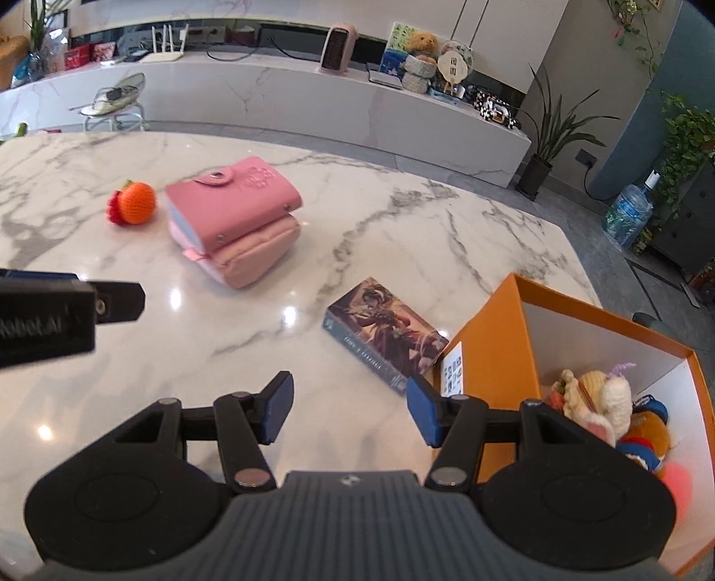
Question: how far away is the orange container box seen at column 492, row 353 from point column 623, row 378
In inches, please.
Answer: 5.8

Question: the depth at the dark illustrated card box seen at column 387, row 335? In inches, please.
Answer: 10.0

Question: If I'm looking through this camera, how far away is the crocheted orange fruit seen at column 136, row 204? In inches, please.
Answer: 10.8

Question: Which lies at the greater depth: the orange container box seen at column 492, row 353 or the pink snap card holder seen at column 233, row 201?
Answer: pink snap card holder

Question: Point column 443, row 124 further away than point column 394, row 389? Return a boolean.
Answer: true

Question: Would you say the light pink pouch seen at column 250, row 259 sits under 5.3 inches away from the camera? Return a boolean.
Answer: false

Question: Along the viewing direction, how far away is point column 469, row 362? In inches, please.
Answer: 8.4

Question: Out of point column 623, row 378 and point column 579, row 176, which one is the farther away?
Answer: point column 579, row 176

